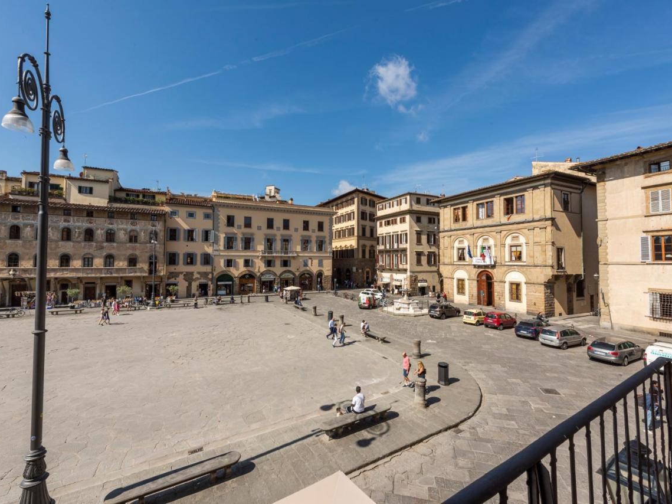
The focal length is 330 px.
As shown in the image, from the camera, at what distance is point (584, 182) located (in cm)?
3058

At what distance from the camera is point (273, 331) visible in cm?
2333

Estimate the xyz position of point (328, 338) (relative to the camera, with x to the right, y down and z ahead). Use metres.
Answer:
(-0.51, 5.72, 21.51)

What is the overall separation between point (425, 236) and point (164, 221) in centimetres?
3485

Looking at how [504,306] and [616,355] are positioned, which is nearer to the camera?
[616,355]

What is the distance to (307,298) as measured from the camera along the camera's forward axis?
141 ft

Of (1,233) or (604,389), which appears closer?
(604,389)

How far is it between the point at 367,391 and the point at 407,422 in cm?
259

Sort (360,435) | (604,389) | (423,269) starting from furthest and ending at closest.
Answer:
(423,269) > (604,389) > (360,435)

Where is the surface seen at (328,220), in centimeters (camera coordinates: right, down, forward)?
(-114, -507, 5243)

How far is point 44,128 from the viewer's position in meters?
6.26

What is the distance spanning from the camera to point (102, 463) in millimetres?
8368

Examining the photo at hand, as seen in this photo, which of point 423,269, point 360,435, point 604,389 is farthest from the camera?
point 423,269

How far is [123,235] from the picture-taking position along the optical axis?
128ft

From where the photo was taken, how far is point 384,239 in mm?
50014

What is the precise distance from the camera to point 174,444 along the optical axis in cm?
919

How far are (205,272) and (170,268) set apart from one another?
4.17 m

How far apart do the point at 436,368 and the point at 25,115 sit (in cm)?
1618

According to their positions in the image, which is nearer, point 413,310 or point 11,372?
point 11,372

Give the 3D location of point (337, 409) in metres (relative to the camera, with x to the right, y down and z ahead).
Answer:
(0.06, 5.08, 10.50)

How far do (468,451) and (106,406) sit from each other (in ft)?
39.1

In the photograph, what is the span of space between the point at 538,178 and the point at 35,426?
34687mm

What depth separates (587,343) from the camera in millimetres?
20892
